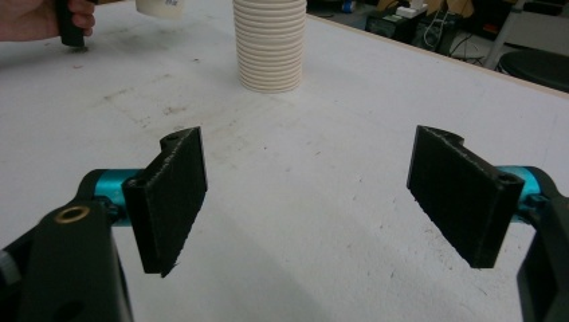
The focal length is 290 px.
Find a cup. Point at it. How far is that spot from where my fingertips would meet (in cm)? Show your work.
Where the fingertips would meet: at (306, 183), depth ≈ 11.2 cm
Cup: at (269, 19), depth ≈ 26.3 cm
Ahead = object depth − fingertip depth = 26.3 − 11.2 = 15.1 cm
Right of the fingertips ≈ -2.2 cm
Down from the fingertips ≈ -13.7 cm
Straight-line distance = √(ahead² + right² + down²) = √(15.1² + (-2.2)² + (-13.7)²) = 20.5 cm
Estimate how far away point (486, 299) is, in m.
0.157
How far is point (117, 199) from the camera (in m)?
0.081
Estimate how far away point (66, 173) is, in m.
0.216
